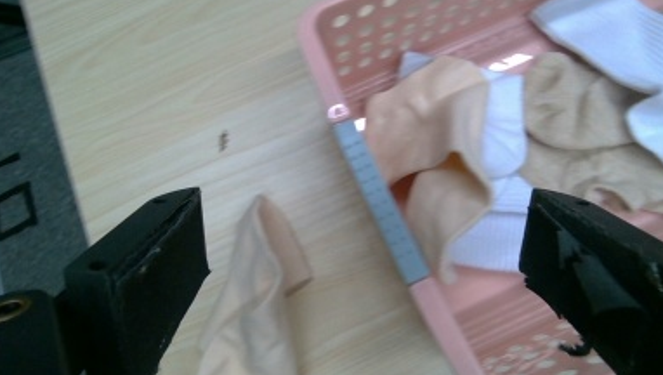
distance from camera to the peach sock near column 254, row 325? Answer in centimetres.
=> ~23.4 centimetres
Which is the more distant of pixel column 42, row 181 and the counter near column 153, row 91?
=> Pixel column 42, row 181
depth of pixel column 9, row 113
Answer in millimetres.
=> ~1032 millimetres
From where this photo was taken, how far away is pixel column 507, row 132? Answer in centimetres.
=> ~23.3 centimetres
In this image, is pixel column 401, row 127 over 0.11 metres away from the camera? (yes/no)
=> Yes
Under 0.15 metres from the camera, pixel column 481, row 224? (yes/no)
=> No
